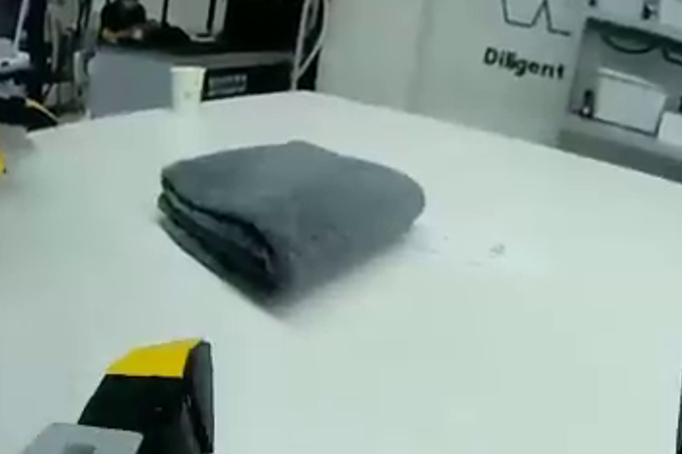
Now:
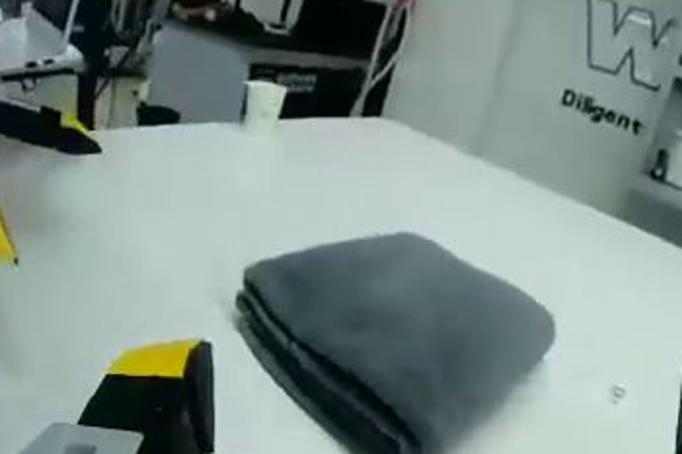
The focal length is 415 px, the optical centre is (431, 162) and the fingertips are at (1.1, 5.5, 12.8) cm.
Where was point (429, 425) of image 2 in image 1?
[303, 249]
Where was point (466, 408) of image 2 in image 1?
[342, 242]
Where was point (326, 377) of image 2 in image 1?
[219, 227]
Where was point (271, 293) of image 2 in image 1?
[181, 180]
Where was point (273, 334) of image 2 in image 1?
[182, 211]
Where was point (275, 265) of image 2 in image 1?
[186, 163]
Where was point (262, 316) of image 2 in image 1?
[174, 202]
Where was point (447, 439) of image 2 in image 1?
[322, 265]
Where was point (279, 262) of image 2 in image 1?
[190, 161]
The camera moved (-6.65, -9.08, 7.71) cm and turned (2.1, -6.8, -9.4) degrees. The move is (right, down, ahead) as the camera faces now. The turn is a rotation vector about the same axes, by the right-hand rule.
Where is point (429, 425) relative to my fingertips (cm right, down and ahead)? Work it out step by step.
Same point in image 1: (303, 249)
Lens distortion: too large to triangulate
Depth ≈ 18.0 cm
Right of the camera ≈ -0.1 cm
Down from the camera ≈ 13.4 cm
From the fingertips = (right, down, depth) - fingertips = (-0.1, 13.4, 18.0) - (1.1, 5.5, 12.8) = (-1.2, 7.9, 5.2) cm
Is that point where the fingertips would close? no
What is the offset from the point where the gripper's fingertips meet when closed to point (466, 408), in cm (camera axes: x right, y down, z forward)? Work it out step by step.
Same point in image 1: (342, 242)
Lens distortion: too large to triangulate
Depth ≈ 20.2 cm
Right of the camera ≈ 2.0 cm
Down from the camera ≈ 13.7 cm
From the fingertips = (right, down, depth) - fingertips = (2.0, 13.7, 20.2) - (1.1, 5.5, 12.8) = (0.9, 8.2, 7.4) cm
Is that point where the fingertips would close? no
